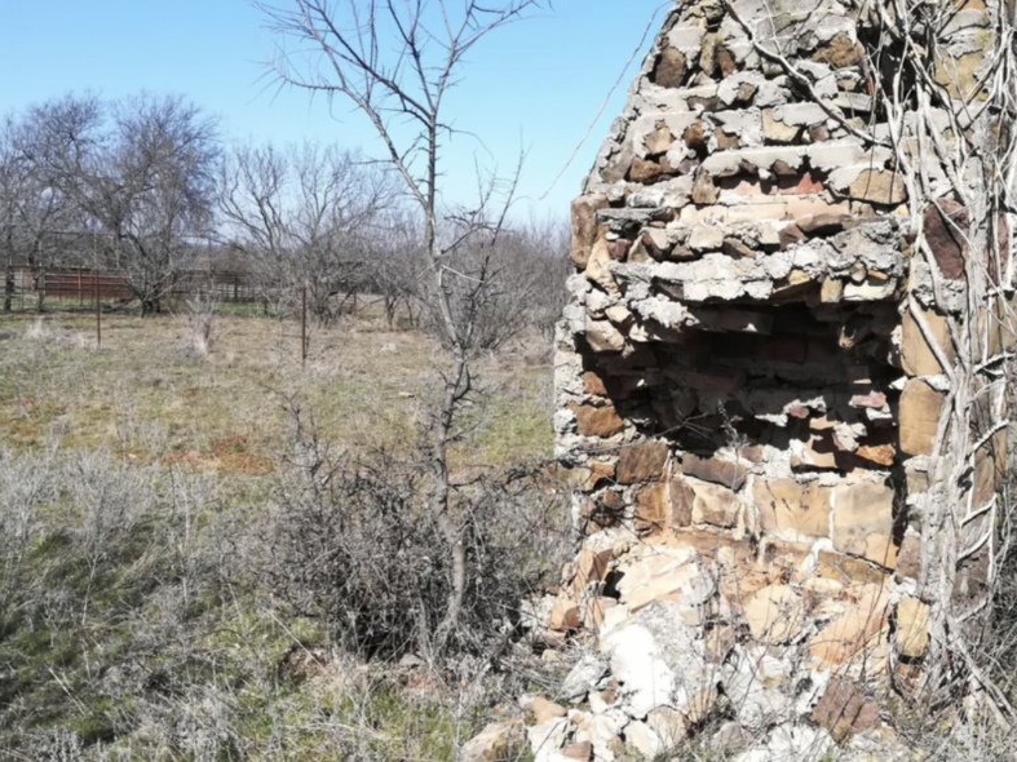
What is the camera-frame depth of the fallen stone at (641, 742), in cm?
297.3
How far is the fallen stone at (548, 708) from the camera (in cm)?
333.2
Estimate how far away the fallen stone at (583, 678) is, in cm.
337.9
